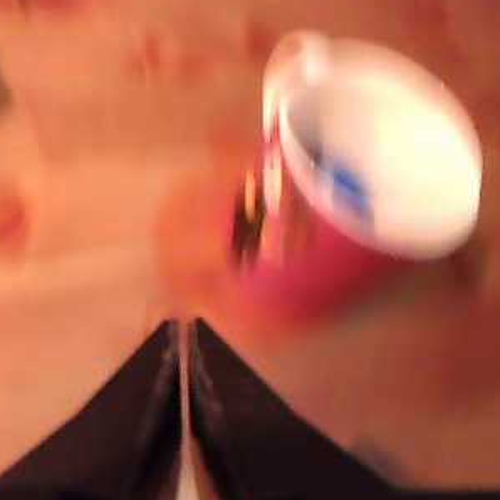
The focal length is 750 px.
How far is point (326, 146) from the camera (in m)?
0.336
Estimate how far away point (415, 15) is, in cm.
47.4
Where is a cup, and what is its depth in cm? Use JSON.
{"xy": [364, 178], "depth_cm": 33.4}
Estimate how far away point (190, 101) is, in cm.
38.3
